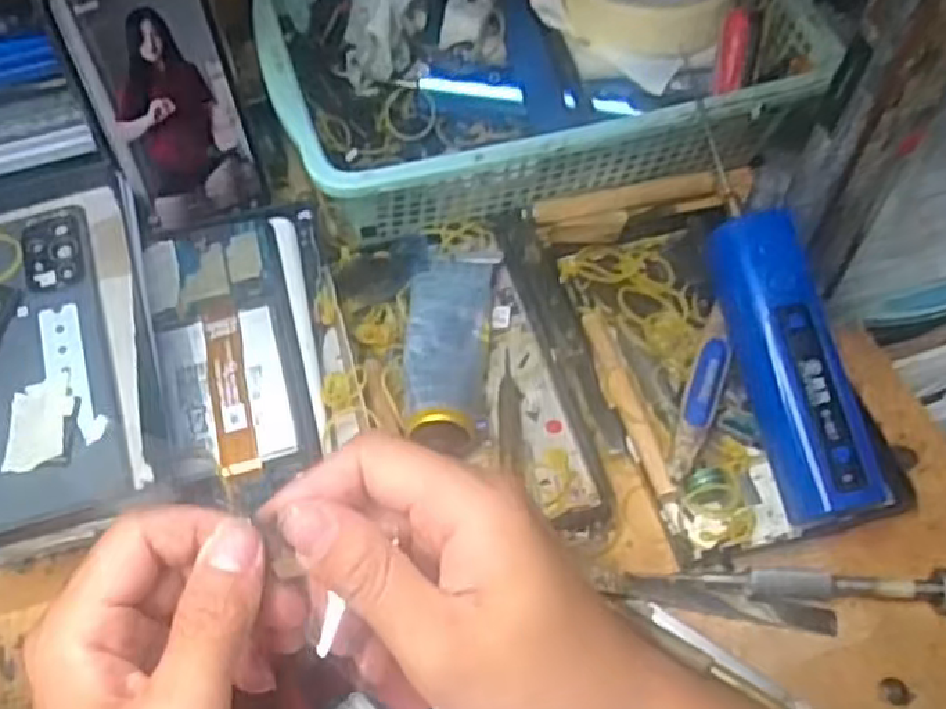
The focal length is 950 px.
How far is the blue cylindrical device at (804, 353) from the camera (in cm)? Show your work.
Edges: (742, 213), (848, 521)
Real size ≈ 14.0 cm
Size in pixels = √((848 − 742)² + (521 − 213)²) = 326 px
Distance from the camera = focal length × real size / size in pixels = 950 × 14.0 / 326 = 40.8 cm
